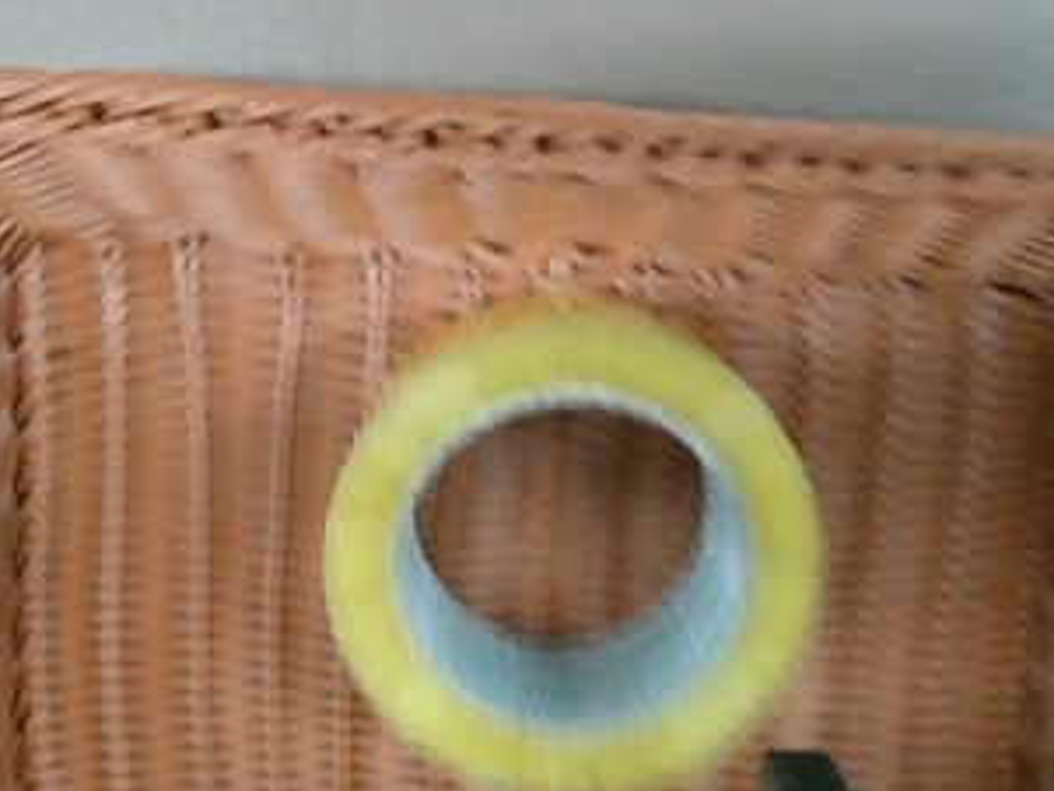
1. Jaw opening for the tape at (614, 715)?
0.112 meters wide.
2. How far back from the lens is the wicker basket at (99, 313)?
0.347 meters from the camera.
